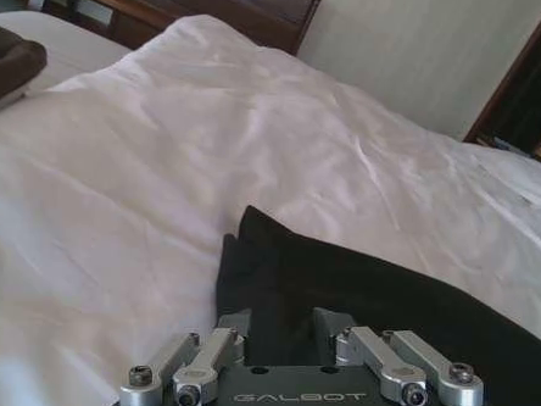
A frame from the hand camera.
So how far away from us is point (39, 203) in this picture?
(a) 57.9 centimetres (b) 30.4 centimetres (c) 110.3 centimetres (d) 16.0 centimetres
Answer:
b
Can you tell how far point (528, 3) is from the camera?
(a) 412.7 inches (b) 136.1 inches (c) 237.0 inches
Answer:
b
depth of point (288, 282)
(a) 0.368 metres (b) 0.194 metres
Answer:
a
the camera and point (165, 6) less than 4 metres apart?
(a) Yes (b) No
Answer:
a
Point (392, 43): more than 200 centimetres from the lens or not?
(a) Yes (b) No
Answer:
a
